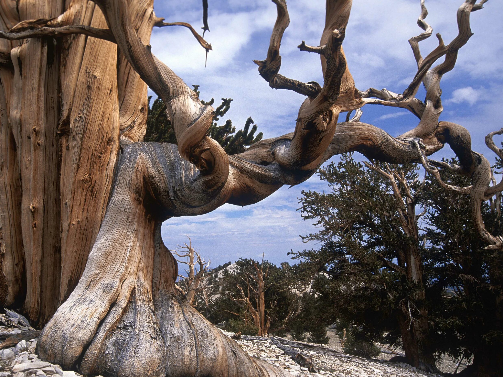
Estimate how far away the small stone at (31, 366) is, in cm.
282.4
